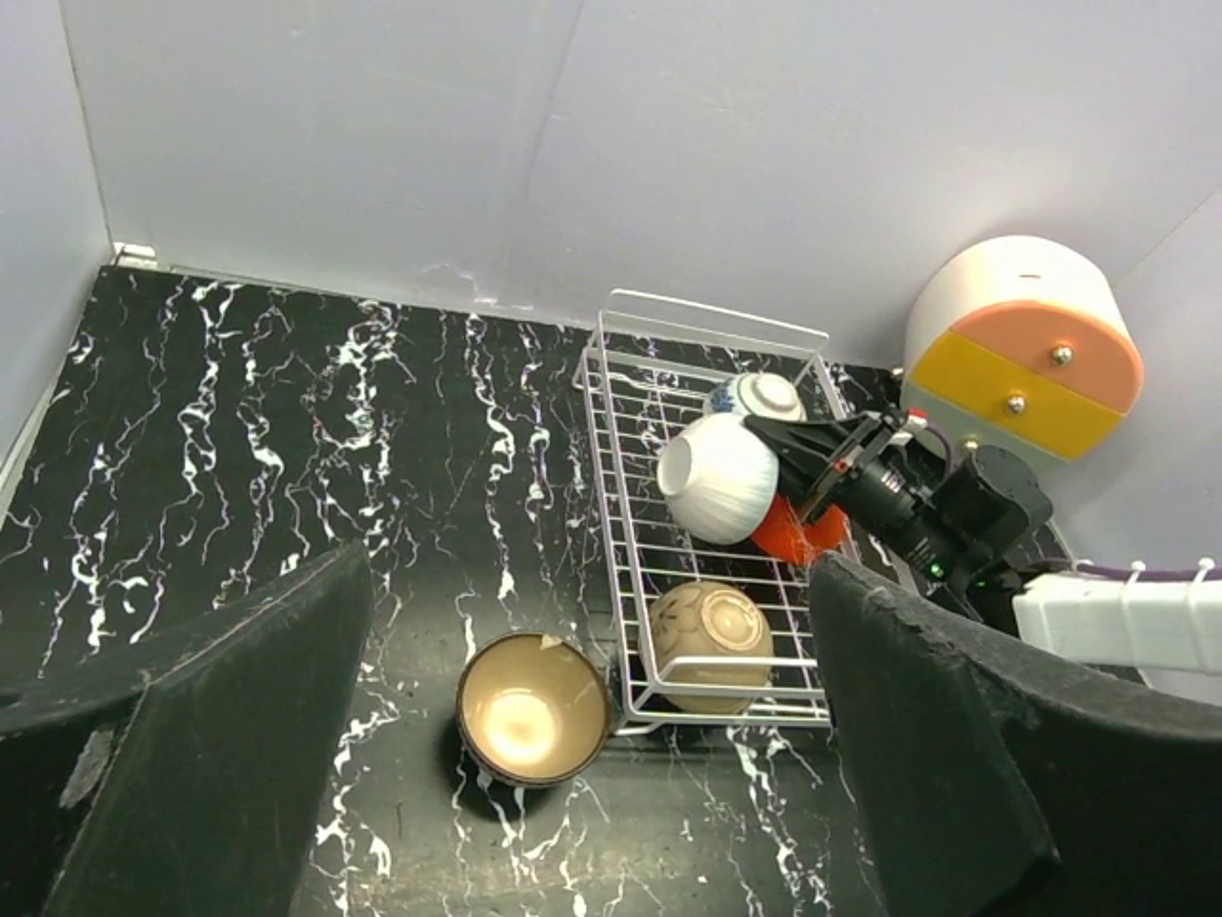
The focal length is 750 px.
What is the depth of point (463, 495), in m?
0.700
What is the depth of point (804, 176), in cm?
81.7
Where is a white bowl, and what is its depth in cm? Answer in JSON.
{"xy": [718, 472], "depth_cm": 61.5}
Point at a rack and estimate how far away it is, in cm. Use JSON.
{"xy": [655, 354], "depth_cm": 91.9}
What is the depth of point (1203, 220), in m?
0.876
